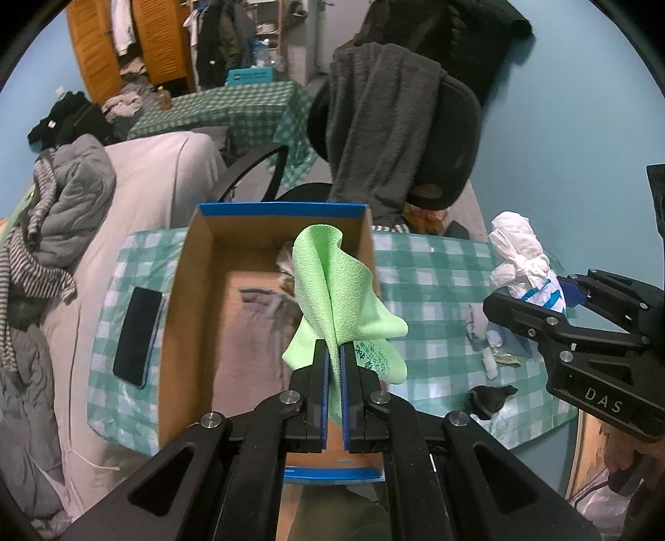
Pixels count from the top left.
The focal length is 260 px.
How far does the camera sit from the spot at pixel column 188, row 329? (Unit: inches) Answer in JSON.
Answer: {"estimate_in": 10.9}
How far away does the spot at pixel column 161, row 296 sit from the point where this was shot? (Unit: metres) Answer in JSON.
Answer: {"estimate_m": 0.341}
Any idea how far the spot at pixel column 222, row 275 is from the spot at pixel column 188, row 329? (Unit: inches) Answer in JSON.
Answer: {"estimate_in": 4.5}
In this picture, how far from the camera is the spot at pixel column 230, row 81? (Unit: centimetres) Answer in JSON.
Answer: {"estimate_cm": 135.3}
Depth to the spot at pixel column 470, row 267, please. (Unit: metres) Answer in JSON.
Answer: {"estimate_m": 0.410}
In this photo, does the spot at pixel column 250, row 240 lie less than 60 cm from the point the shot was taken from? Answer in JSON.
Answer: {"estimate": true}
